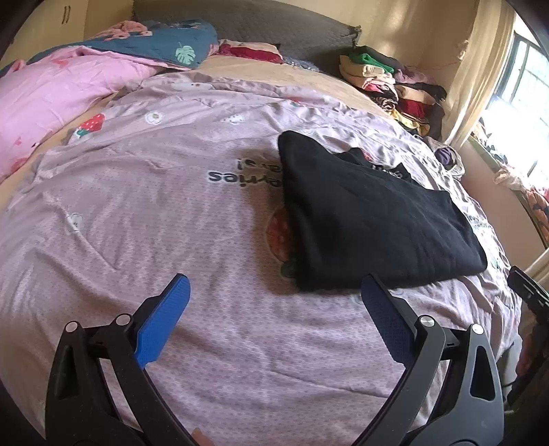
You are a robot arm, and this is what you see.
**Question:** Give a pixel on any cover, and its distance along the optical axis in centimetres.
**Answer:** x=137, y=213, 18.0 cm

**Question:** Is the point at x=179, y=199 farther from the camera than the point at x=336, y=150, or is it the other way around?
**Answer:** the point at x=336, y=150

**Question:** I want to know how far the point at x=101, y=198 is from the camera. Use centimetres.
**Answer:** 17.3 cm

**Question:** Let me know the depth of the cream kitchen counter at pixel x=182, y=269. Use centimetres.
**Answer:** can't see any cream kitchen counter

